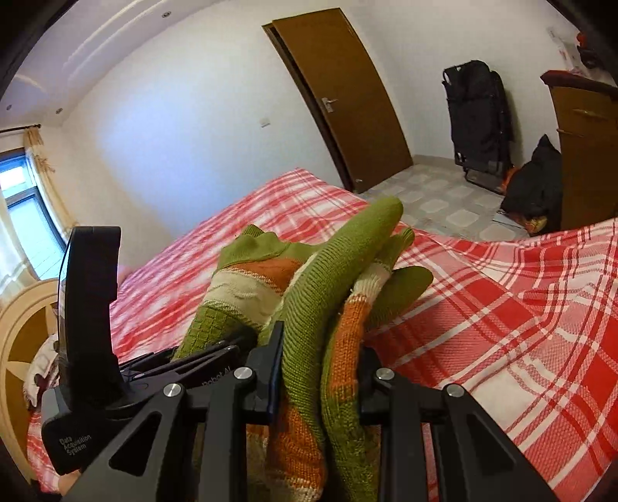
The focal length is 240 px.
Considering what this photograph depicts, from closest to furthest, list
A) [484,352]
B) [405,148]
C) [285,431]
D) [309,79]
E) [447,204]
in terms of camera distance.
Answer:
1. [285,431]
2. [484,352]
3. [447,204]
4. [309,79]
5. [405,148]

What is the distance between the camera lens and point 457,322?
17.1 centimetres

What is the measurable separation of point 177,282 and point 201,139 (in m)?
1.855

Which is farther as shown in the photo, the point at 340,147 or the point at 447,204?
the point at 340,147

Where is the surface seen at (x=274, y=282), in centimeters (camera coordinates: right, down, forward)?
(-3.2, 1.4, 20.8)

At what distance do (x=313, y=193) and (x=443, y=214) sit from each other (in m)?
1.148

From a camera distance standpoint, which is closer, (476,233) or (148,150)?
(476,233)

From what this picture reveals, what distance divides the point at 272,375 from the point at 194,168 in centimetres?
234.7

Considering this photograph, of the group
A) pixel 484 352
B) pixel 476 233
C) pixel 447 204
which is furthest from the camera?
pixel 447 204

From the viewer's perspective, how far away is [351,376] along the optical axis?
7.5 centimetres

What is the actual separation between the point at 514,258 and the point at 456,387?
11.76 inches

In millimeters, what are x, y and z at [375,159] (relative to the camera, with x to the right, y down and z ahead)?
(662, -1093, 2196)

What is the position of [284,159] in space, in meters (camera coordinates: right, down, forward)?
(-0.246, -1.021, 2.102)

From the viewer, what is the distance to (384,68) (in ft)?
5.718

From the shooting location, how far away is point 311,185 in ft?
2.470

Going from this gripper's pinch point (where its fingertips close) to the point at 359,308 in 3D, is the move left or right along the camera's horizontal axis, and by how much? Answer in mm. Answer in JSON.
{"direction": "right", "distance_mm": 19}

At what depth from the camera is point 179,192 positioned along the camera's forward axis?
1971 millimetres

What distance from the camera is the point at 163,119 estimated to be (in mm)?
1615

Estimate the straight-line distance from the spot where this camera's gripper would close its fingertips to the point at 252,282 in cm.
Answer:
9.2

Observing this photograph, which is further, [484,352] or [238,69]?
[238,69]

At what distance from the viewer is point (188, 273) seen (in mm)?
601

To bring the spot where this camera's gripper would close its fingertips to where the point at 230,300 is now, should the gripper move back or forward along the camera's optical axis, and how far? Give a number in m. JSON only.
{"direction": "forward", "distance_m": 0.058}

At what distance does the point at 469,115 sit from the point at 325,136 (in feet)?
4.449

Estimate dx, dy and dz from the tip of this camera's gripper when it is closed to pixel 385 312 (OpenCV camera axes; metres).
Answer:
(0.043, -0.009, 0.005)

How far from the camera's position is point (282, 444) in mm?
68

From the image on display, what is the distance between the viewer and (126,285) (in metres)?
1.079

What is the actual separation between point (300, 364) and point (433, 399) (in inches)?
1.97
